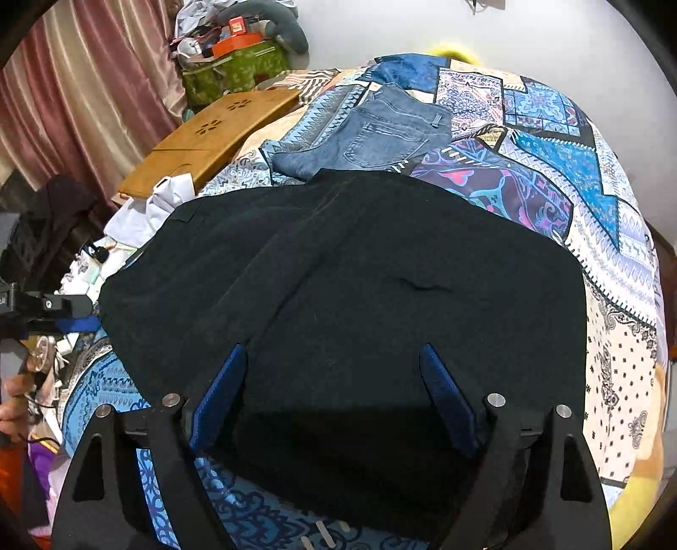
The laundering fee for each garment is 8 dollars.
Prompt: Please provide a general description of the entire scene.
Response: A large piece of black fabric lies across a bed with a colourful patchwork-patterned covering, with a pair of blue denim garments laid out behind it. A brown wooden board, a green container holding assorted items and a striped curtain are visible on the left, while part of a second gripper and a person's fingers appear at the left edge. The jaws of a black gripper with blue pads occupy the foreground.

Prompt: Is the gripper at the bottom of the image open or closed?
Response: It is open.

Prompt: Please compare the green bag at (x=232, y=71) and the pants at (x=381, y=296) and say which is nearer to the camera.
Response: the pants

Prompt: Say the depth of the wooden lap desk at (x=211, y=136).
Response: approximately 52.6 cm

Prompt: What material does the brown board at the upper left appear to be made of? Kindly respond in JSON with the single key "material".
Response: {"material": "wood"}

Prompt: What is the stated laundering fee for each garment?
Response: The stated laundering fee is 8 dollars per garment.

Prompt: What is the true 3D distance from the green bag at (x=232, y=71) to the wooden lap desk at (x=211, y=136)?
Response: approximately 92.9 cm

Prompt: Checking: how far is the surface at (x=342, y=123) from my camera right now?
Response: approximately 41.3 cm

